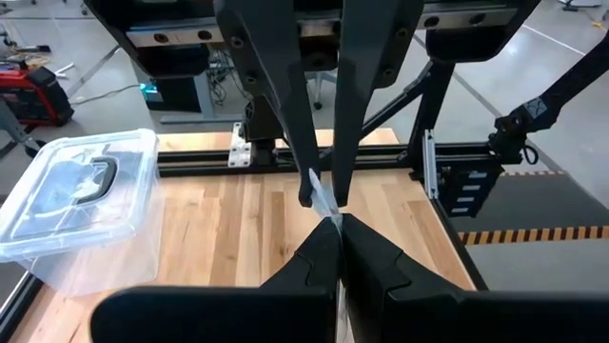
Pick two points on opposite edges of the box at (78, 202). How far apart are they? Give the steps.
Physical size ≈ 27.3 cm
Edge pixels: (73, 138), (87, 294)
Size in pixels = √((87 - 73)² + (294 - 138)²) = 157 px
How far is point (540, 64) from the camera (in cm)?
334.4
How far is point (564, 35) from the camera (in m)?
3.899
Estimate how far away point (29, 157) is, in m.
1.958
